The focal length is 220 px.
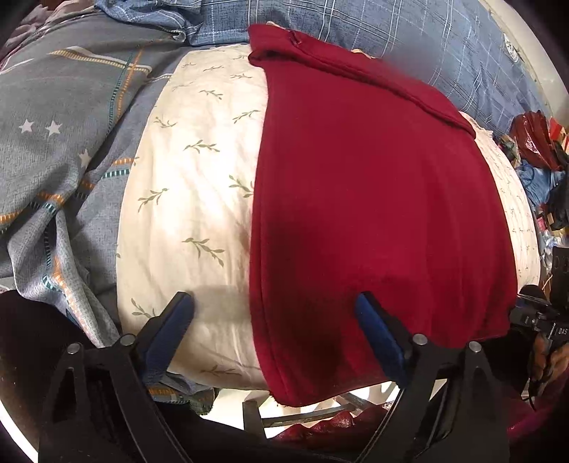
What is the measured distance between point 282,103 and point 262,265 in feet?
0.457

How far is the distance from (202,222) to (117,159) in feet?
0.318

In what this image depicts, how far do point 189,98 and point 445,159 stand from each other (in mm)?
278

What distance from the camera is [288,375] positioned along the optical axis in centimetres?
9.4

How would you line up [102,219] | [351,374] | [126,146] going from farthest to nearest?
[126,146], [102,219], [351,374]

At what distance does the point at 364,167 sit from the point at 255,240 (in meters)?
0.099

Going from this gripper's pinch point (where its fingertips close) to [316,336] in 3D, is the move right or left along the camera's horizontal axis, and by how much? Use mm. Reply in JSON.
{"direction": "right", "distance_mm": 23}

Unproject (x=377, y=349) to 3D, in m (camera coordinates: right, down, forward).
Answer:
(0.046, 0.052, 0.080)

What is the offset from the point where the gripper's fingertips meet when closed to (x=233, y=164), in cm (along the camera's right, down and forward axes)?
(-2.7, -8.1, 1.1)

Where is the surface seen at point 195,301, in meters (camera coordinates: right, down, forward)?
(-0.043, 0.038, 0.112)

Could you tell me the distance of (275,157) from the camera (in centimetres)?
13.7

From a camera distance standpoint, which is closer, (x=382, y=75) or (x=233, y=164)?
(x=233, y=164)

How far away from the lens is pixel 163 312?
87 mm

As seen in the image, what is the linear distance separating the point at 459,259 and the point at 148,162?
24.9cm

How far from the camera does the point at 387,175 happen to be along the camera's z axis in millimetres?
150

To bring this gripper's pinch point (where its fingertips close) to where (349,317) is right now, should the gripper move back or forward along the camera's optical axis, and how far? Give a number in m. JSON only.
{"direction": "back", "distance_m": 0.021}

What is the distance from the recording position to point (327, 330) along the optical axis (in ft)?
0.349

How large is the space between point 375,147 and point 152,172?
0.581ft

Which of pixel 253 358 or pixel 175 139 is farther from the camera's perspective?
pixel 175 139

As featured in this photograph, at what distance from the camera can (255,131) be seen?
0.156 m

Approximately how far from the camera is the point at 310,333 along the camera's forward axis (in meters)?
0.105

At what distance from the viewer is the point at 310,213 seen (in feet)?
0.410

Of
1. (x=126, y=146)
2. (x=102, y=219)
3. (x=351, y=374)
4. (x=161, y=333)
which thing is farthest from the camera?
(x=126, y=146)

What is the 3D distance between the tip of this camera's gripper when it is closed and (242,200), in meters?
0.058

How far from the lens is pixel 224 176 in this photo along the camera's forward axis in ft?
0.452

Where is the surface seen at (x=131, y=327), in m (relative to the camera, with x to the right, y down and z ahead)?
(-0.084, 0.056, 0.101)
